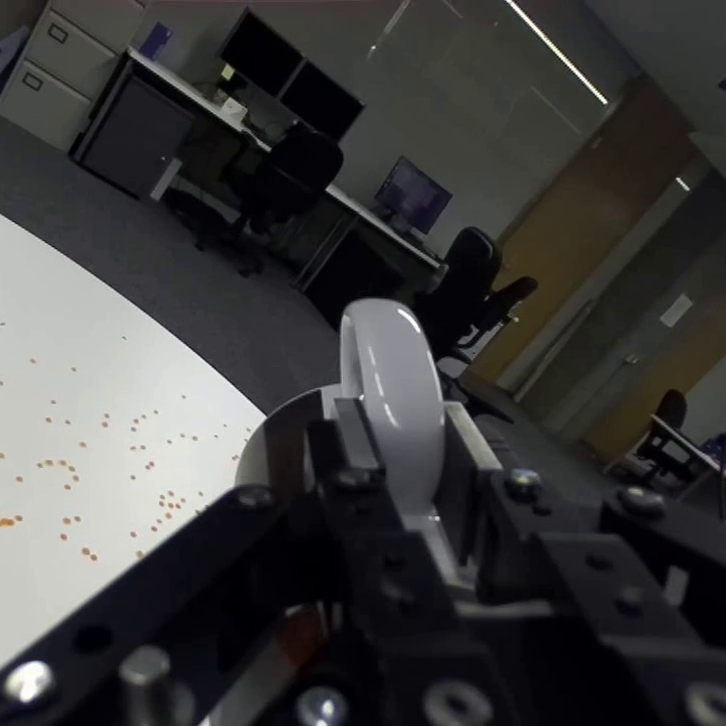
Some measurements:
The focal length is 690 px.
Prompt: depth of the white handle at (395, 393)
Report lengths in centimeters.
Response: 15.5 centimeters

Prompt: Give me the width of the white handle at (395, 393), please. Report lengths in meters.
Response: 0.018 meters

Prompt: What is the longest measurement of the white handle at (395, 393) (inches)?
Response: 2.1 inches

